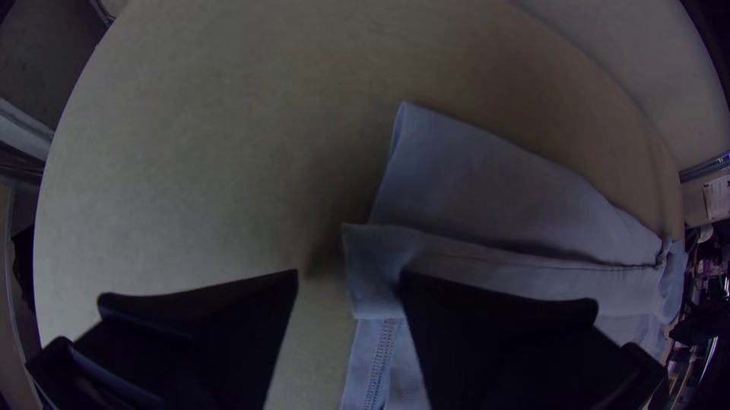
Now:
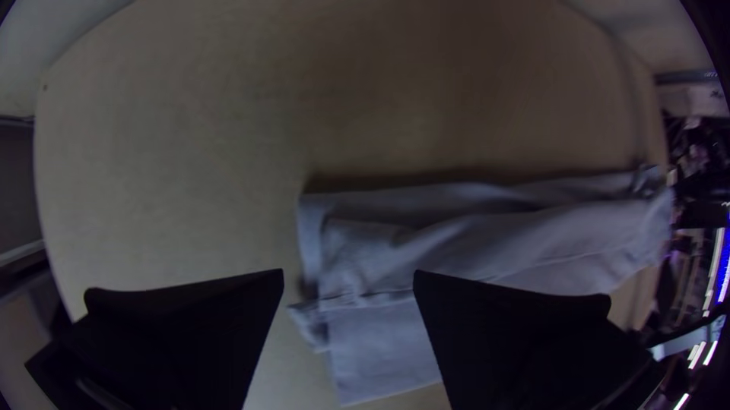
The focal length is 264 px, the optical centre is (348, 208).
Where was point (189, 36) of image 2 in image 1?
out of view
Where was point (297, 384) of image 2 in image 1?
[285, 381]
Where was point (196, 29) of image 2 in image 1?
out of view
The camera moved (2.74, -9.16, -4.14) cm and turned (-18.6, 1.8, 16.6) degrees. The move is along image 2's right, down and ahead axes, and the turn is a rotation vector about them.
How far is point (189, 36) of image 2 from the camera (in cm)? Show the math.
In image 1: out of view, so can't triangulate
Depth by eye ≈ 15.0 cm
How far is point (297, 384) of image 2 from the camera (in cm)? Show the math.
In image 1: (285, 381)
Lens distortion: too large to triangulate
Depth by eye ≈ 18.5 cm
